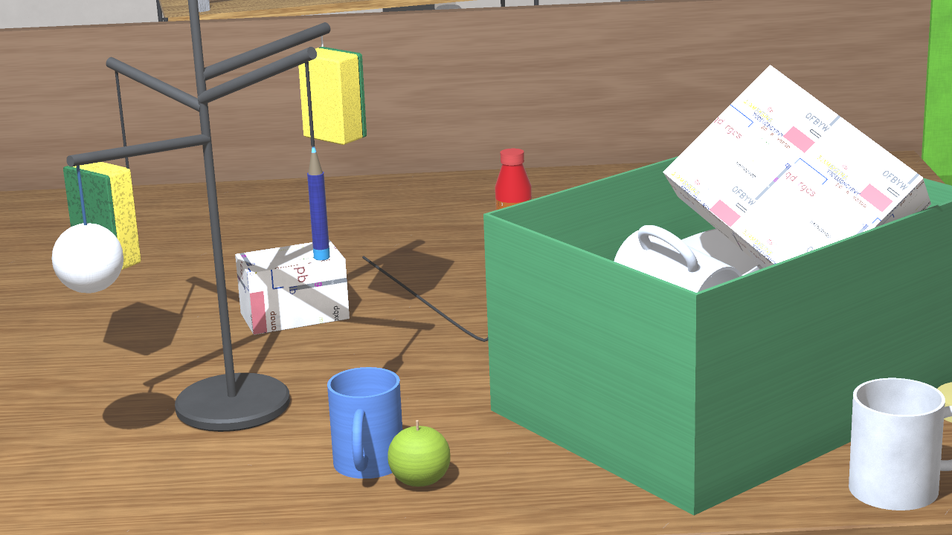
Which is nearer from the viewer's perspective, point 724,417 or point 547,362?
point 724,417

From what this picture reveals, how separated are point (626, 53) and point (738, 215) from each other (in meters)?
0.85

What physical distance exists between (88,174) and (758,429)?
749mm

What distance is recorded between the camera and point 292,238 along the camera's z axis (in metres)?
2.29

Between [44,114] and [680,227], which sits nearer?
[680,227]

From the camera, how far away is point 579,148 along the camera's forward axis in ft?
8.32

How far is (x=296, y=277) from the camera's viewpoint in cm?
197.2

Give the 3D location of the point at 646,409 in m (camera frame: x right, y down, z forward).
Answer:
(0.159, 0.132, 1.558)

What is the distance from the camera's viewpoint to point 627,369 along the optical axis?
1566mm

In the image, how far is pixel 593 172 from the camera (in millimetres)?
2509

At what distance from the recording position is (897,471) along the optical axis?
4.999 ft

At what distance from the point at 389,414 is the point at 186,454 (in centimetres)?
22.8

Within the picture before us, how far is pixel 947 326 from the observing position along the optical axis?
67.74 inches

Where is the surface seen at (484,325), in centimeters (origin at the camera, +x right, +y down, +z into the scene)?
(1.0, 6.9, 197.8)

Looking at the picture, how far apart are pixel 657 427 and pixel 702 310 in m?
0.14

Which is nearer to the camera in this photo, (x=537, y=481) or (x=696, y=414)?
(x=696, y=414)

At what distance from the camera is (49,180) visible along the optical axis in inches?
99.57

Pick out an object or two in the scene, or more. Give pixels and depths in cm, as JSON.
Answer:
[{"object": "sponge", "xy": [105, 203], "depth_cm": 176.6}, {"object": "ball", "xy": [87, 258], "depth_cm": 156.0}]
